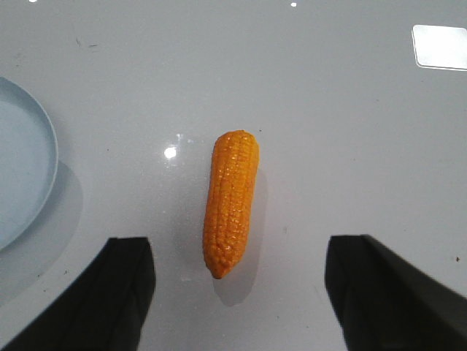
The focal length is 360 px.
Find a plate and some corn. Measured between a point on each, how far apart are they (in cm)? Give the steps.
Plate: at (28, 139), depth ≈ 38.7 cm
Corn: at (236, 153), depth ≈ 32.2 cm
Gap in the image plane ≈ 22.2 cm
Depth gap = 38.7 - 32.2 = 6.5 cm
Total distance = √(gap in the image plane² + depth gap²) = √(22.2² + 6.5²) = 23.1 cm
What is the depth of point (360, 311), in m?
0.09
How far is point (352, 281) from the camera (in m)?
0.09
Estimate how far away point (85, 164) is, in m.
0.37
